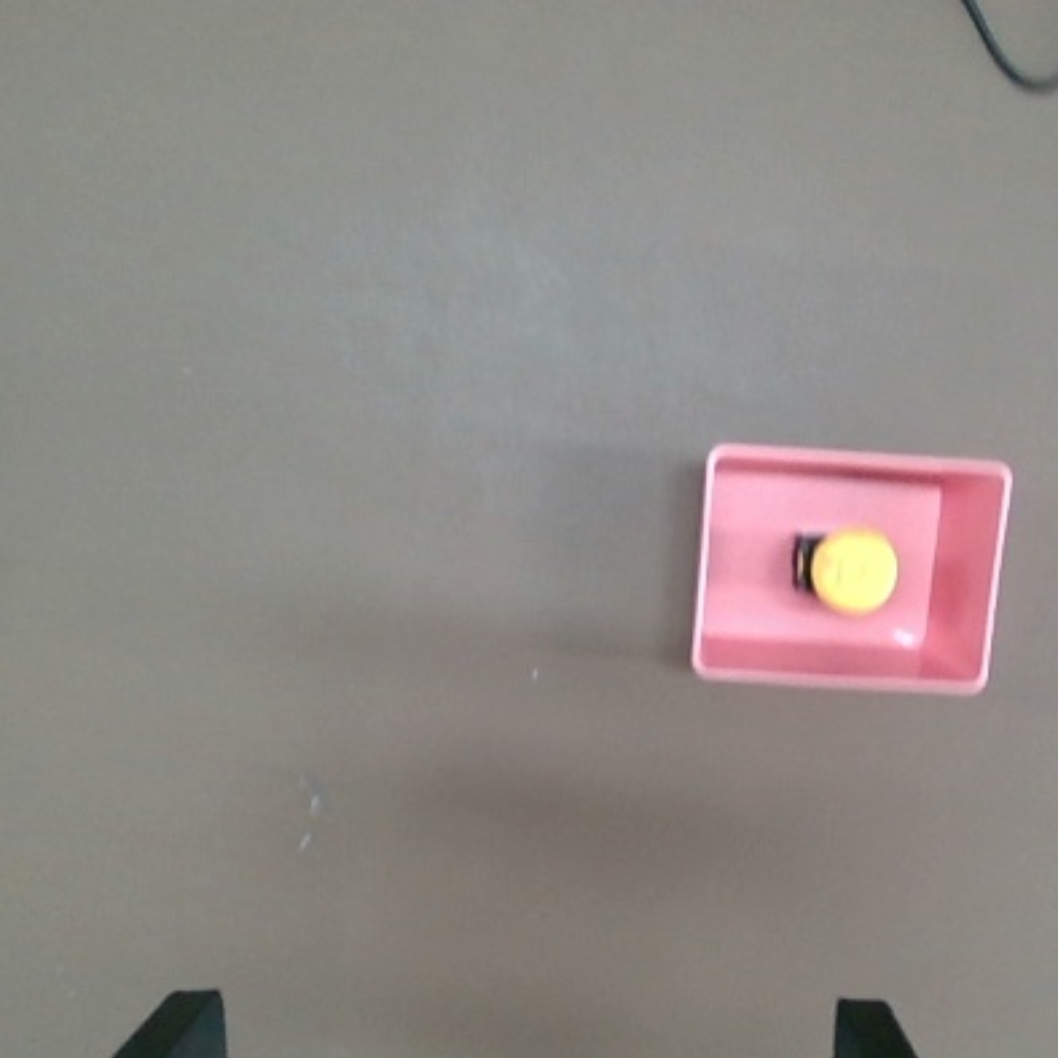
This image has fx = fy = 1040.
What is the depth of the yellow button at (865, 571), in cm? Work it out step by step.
Physical span ≈ 4.1 cm
Opposite edges: (809, 571), (898, 571)
Span in pixels = 898 − 809 = 89 px
Distance from the camera = focal length × physical span / span in pixels = 1040 × 4.1 / 89 = 47.9 cm
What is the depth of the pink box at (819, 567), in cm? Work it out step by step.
Physical span ≈ 14.9 cm
Opposite edges: (701, 560), (996, 579)
Span in pixels = √((996 − 701)² + (579 − 560)²) = 296 px
Distance from the camera = focal length × physical span / span in pixels = 1040 × 14.9 / 296 = 52.4 cm
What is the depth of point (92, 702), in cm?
56.2
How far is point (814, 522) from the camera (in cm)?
55.7
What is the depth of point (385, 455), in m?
0.544
